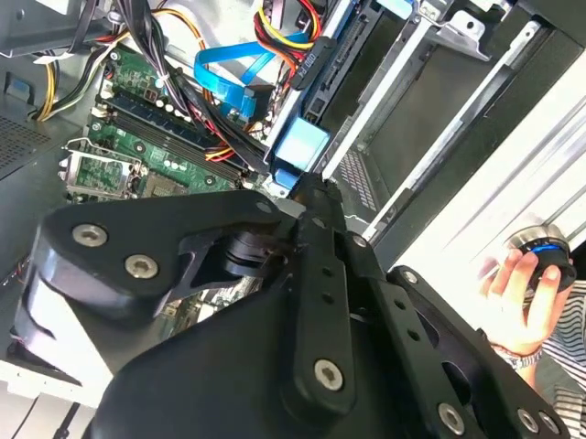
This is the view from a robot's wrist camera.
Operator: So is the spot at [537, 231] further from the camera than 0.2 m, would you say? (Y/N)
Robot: Y
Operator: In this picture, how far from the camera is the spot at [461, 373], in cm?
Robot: 9.7 cm
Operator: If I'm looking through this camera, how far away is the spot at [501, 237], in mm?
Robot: 427 mm
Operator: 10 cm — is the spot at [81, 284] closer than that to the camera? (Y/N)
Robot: Y
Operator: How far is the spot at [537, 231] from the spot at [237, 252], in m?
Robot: 0.424 m
